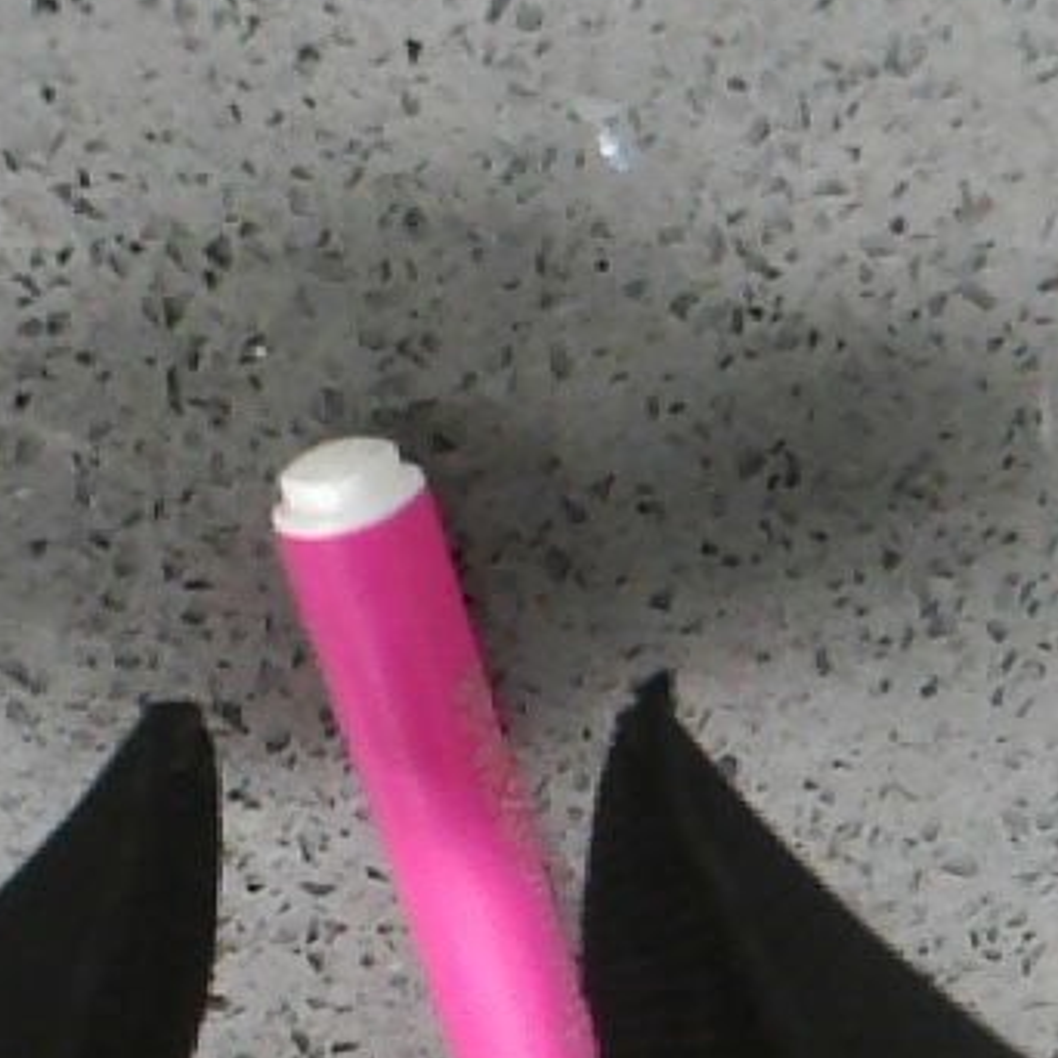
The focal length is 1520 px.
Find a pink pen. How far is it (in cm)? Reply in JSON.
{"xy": [360, 524], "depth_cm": 14.3}
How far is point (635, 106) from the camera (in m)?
0.154
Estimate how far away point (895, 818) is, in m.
0.171
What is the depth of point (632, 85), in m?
0.154
